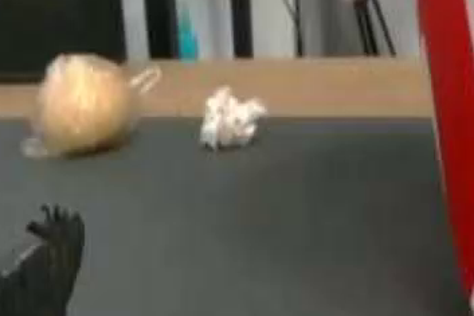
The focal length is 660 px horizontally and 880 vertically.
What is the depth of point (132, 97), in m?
0.599
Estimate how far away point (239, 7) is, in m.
1.649
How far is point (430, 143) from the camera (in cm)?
55.4
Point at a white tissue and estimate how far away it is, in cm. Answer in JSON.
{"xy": [228, 125], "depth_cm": 56.8}
